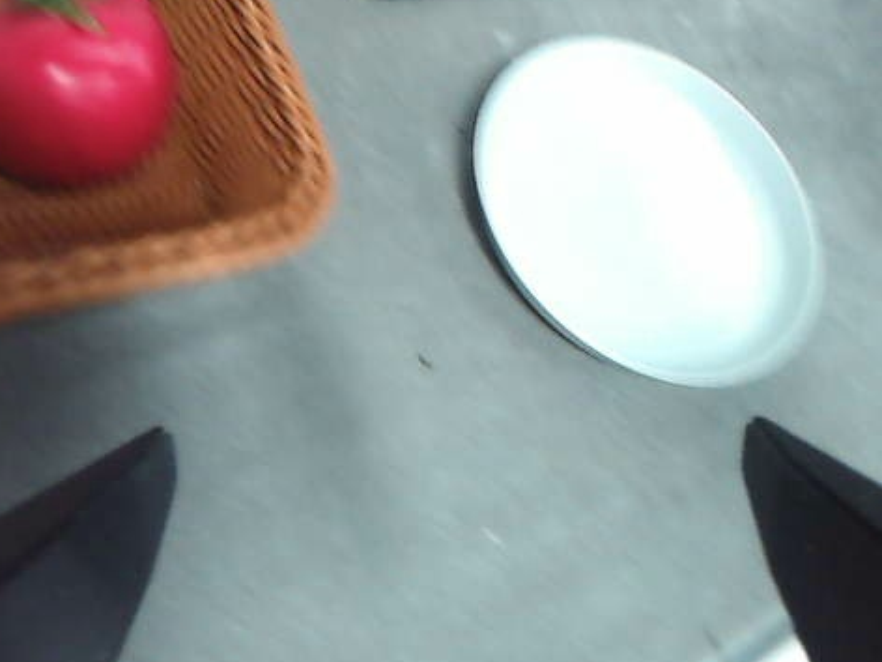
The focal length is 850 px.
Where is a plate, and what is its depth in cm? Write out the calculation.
Pixel: (645, 210)
Edge pixels: (501, 70), (789, 358)
Apparent size = sqrt((789 - 501)**2 + (358 - 70)**2) = 407 px
Physical size ~ 19.8 cm
Depth = focal length * physical size / apparent size = 850 * 19.8 / 407 = 41.4 cm
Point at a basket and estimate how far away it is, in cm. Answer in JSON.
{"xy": [253, 193], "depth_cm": 31.9}
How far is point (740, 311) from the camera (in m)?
0.421
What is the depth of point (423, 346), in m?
0.359
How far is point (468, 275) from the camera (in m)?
0.382
